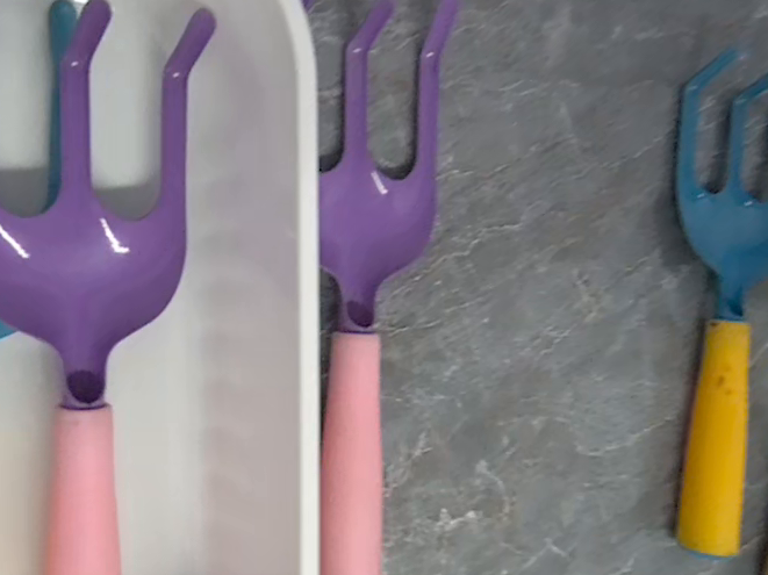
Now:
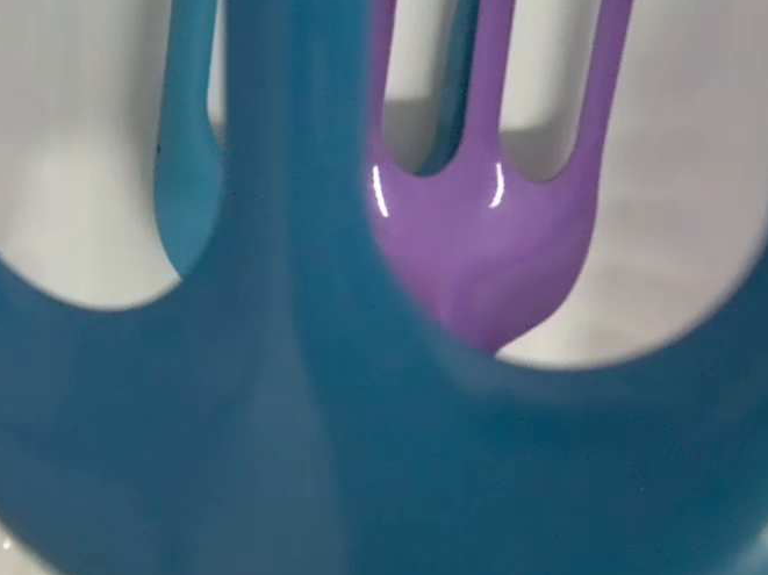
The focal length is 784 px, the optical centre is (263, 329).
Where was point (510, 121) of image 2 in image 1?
[111, 179]
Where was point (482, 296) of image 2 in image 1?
[97, 303]
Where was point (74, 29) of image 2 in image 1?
out of view
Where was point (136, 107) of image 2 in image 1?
out of view
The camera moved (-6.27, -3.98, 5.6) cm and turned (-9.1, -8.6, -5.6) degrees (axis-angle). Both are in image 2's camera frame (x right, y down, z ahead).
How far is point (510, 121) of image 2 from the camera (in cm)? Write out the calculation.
In image 1: (111, 179)
Lens distortion: small, but non-square pixels can throw off triangulation
Estimated depth ≈ 18.3 cm
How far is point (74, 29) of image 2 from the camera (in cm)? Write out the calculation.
In image 1: out of view, so can't triangulate
Estimated depth ≈ 15.9 cm
